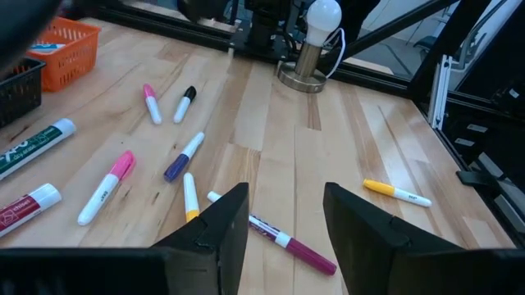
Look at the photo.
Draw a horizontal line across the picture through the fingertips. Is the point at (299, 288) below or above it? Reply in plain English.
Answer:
The point at (299, 288) appears below the fingertips in the picture.
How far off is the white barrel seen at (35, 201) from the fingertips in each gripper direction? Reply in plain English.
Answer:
To get to the white barrel seen at (35, 201): 19.1 centimetres left, 5.4 centimetres down and 8.4 centimetres forward.
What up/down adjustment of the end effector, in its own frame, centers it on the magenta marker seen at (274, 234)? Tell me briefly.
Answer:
10.0 centimetres down relative to the gripper axis.
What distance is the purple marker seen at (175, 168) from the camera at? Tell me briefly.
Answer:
Approximately 27.5 centimetres.
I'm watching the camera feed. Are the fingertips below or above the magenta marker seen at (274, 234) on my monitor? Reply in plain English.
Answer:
In the shot, the fingertips are above the magenta marker seen at (274, 234).
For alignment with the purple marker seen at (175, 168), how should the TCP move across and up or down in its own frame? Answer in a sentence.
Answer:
To line the gripper up with the purple marker seen at (175, 168) in its own frame, it should move 10.2 centimetres left and 5.6 centimetres down.
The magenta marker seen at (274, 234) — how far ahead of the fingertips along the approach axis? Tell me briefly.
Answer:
Still 10.4 centimetres.
